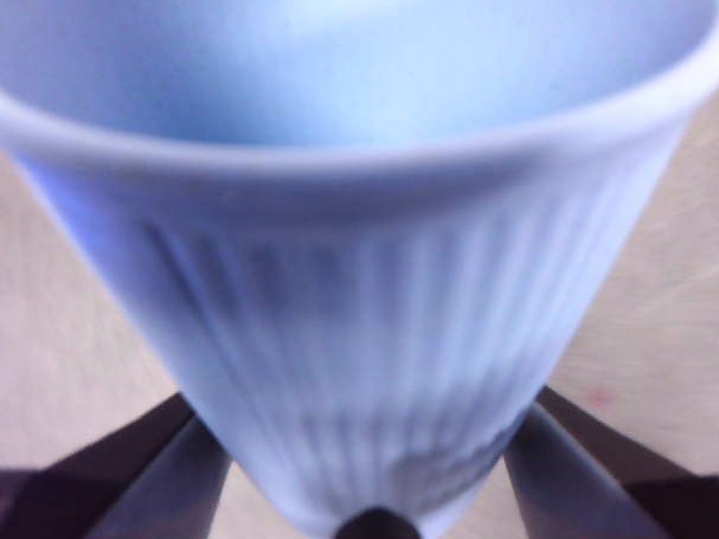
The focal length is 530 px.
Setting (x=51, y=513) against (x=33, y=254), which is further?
(x=33, y=254)

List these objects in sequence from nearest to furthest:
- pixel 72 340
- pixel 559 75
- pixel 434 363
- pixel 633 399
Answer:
1. pixel 434 363
2. pixel 559 75
3. pixel 72 340
4. pixel 633 399

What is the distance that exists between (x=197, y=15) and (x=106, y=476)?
79mm

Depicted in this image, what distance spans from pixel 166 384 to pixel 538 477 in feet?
0.538

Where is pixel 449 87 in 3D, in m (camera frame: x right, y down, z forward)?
(0.019, -0.039, 0.114)

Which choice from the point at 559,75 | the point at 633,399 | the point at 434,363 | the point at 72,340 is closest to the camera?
the point at 434,363

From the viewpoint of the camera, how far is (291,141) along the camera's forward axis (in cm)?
12.0

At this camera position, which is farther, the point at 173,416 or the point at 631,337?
the point at 631,337

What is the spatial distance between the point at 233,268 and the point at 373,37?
7.8cm

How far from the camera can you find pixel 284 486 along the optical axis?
0.092 meters

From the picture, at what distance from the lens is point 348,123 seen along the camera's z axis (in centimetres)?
12.2

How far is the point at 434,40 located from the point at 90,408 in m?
0.194

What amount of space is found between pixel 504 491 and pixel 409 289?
216mm

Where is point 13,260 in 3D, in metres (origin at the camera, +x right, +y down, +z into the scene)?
(-0.145, -0.004, 0.227)

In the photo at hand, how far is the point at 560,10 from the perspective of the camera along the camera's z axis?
93mm

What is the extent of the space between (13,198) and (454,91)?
8.18 inches

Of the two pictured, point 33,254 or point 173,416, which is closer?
point 173,416

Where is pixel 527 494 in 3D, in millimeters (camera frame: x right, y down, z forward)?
(37, 50, 118)

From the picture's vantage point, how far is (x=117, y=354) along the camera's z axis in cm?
22.5

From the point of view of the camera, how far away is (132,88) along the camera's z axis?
9.0cm

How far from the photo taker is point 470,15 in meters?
0.105

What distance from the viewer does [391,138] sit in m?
0.124

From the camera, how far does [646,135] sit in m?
0.054
